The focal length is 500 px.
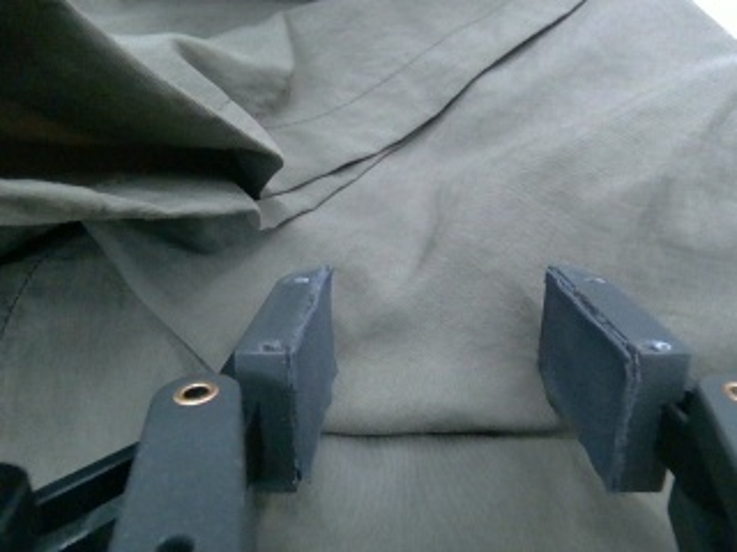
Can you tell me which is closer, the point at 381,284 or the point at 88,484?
the point at 88,484

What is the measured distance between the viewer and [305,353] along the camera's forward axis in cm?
7.7

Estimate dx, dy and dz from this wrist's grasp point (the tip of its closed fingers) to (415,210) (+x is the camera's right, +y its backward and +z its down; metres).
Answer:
(-0.003, -0.017, -0.023)

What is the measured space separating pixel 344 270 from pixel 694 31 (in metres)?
0.141

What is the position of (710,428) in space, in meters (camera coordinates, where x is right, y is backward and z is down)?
(0.042, -0.059, 0.019)

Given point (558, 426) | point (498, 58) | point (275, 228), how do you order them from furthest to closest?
1. point (498, 58)
2. point (275, 228)
3. point (558, 426)

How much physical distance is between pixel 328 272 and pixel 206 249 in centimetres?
4.9

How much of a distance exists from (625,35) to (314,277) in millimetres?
138

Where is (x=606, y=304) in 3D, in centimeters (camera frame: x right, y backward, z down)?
(3.9, -8.0, 0.5)

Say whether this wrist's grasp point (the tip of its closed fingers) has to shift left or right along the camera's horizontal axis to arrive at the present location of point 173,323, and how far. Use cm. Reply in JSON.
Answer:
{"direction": "left", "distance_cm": 6.0}

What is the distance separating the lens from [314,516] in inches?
3.54

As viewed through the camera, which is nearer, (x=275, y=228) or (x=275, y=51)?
(x=275, y=228)

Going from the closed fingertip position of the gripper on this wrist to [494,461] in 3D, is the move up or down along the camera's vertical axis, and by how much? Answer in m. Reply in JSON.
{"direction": "down", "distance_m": 0.027}

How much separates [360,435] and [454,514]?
0.022m

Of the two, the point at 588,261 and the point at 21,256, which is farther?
the point at 21,256

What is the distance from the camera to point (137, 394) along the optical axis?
0.356ft

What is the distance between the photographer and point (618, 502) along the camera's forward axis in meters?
0.082

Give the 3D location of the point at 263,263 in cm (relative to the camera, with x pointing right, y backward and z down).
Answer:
(-2.5, -12.4, -0.3)

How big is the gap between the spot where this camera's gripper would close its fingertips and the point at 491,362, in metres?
0.020

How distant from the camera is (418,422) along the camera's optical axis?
93 mm

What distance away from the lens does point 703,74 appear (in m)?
0.134

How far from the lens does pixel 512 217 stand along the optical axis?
113mm

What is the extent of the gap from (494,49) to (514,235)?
0.282 ft

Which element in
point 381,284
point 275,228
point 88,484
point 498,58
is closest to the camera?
point 88,484

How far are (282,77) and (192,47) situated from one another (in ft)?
0.100

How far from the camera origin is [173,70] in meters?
0.162

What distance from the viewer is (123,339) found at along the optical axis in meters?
0.119
